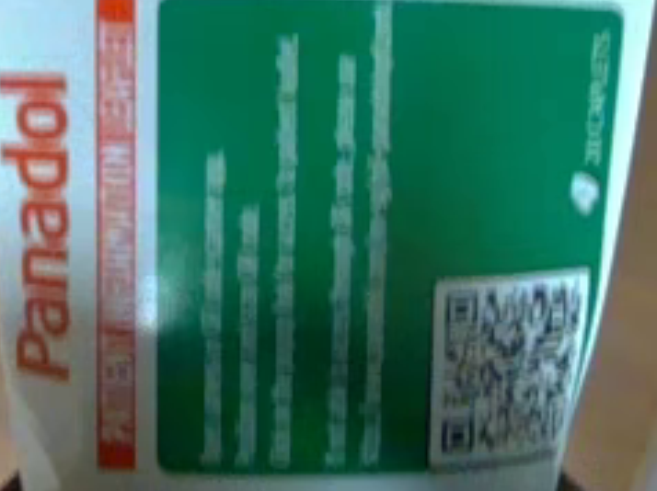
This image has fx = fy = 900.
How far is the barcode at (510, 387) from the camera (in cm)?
6.9
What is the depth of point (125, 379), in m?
0.064
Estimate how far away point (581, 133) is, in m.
0.063
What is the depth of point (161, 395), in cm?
6.4
